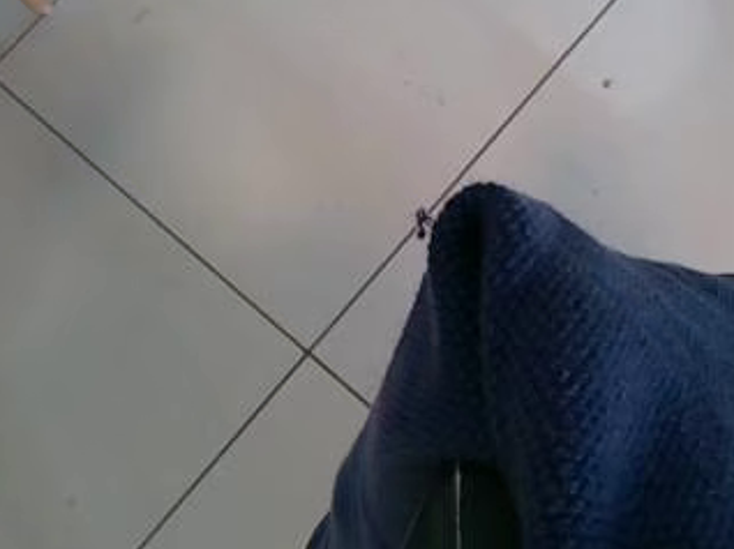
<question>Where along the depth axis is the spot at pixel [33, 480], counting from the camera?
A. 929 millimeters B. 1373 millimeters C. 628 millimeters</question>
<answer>A</answer>
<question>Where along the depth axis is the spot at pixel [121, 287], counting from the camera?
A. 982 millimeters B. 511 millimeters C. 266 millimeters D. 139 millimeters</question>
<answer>A</answer>
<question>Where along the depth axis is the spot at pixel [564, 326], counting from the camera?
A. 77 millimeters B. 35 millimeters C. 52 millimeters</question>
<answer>A</answer>
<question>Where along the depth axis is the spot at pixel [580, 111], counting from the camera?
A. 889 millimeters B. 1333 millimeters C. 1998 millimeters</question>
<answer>A</answer>
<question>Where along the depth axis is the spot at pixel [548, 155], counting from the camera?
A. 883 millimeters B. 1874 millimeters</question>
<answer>A</answer>
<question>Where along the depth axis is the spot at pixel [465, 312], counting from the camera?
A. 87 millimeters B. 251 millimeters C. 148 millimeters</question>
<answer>A</answer>
